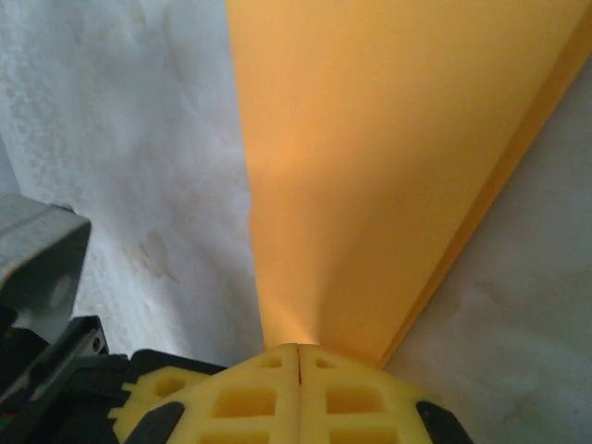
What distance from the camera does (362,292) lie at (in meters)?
0.088

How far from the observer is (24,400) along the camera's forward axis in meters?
0.114

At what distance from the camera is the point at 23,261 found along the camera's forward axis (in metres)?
0.080

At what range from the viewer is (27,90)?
30.9 centimetres

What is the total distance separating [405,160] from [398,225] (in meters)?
0.014

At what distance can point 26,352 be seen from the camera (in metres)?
0.104

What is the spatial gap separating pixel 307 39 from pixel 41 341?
0.115m

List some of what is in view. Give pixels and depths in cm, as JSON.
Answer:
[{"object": "paper", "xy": [388, 166], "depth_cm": 7.3}]

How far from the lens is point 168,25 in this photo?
0.385 ft

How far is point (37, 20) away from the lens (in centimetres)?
22.6

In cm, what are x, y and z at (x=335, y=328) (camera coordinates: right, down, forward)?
(1.1, 2.8, 9.8)

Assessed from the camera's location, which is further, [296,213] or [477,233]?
[296,213]

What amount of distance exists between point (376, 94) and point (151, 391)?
0.379ft

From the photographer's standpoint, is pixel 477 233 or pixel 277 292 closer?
pixel 477 233

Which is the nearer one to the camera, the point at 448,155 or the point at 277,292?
the point at 448,155

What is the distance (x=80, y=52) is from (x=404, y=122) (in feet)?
0.619

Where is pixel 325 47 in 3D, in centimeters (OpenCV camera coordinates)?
(0.6, -3.7, 7.6)

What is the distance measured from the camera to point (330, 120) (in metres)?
0.081
